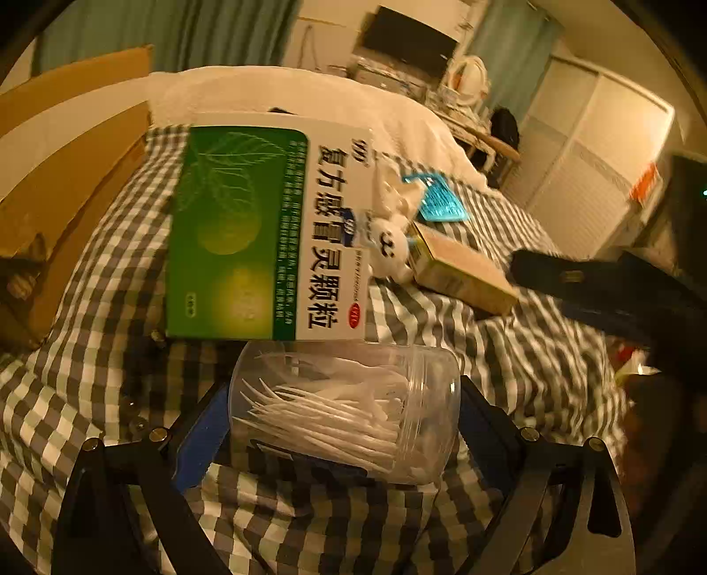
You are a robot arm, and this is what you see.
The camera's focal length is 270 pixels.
The green medicine box at (265, 230) — depth? Roughly is fine. Write numbers in words. Three inches
Compute the depth of point (234, 145) in camera coordinates. Roughly is fine. Write numbers in words. Three inches
Point (492, 241) is how far from the camera? Roughly is fine. Write numbers in words. Twelve inches
How far from the camera would you say point (419, 218) is? Roughly is fine. Write numbers in words. Eleven inches
Estimate the true distance between point (473, 328) and point (258, 93). Roughly is fine. Write numbers in words. Eighteen inches
how much further is point (437, 77) than point (365, 410) from the cam
Roughly is fine. Write numbers in words. Fifty-seven inches
How far is point (473, 328) from where the picture was taken? Roughly is fine. Write numbers in words. Eight inches
Tell me the distance from the viewpoint to point (258, 93). Roughly is fine. Write numbers in words. Thirteen inches
